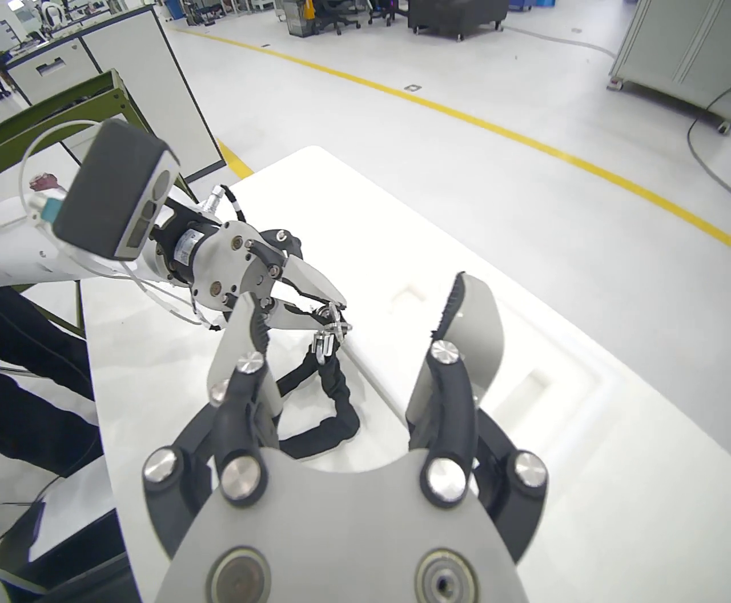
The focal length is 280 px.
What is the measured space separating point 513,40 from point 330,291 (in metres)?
4.076

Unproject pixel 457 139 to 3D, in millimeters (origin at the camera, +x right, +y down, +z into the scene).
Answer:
(663, -1002, 1726)

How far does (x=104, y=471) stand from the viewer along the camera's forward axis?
0.544 m

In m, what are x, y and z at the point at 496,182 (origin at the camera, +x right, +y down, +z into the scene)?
(0.773, -0.609, 1.459)

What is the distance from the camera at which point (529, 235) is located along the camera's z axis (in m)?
1.233

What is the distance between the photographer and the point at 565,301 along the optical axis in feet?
3.389

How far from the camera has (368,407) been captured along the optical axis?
333mm

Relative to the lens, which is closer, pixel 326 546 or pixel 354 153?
pixel 326 546

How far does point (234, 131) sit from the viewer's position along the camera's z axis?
2.107m

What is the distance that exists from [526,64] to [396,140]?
5.799 feet

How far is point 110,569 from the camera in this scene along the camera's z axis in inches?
19.65

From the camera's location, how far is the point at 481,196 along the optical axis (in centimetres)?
141.1

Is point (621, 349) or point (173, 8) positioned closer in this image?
point (621, 349)

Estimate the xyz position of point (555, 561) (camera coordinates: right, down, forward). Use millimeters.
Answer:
(192, 254, 233)

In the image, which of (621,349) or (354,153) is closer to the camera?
(621,349)

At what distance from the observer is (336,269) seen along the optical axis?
1.449 ft

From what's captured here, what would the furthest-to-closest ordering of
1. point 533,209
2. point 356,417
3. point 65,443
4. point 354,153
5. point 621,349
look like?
1. point 354,153
2. point 533,209
3. point 621,349
4. point 65,443
5. point 356,417

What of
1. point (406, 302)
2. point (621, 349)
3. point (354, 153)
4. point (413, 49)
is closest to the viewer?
point (406, 302)

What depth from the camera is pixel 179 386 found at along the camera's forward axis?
382mm

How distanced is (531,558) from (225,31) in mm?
6686

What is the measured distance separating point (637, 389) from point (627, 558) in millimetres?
174

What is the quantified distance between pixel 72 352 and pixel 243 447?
0.855 m

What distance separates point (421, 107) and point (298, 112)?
3.212 feet
